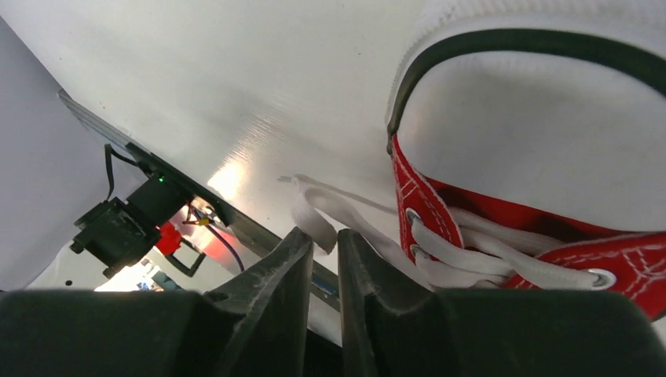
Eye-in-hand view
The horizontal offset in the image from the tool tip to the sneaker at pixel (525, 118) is 38 mm right.
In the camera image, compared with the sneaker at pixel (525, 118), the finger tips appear lower.
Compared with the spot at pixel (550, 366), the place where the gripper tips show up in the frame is higher.
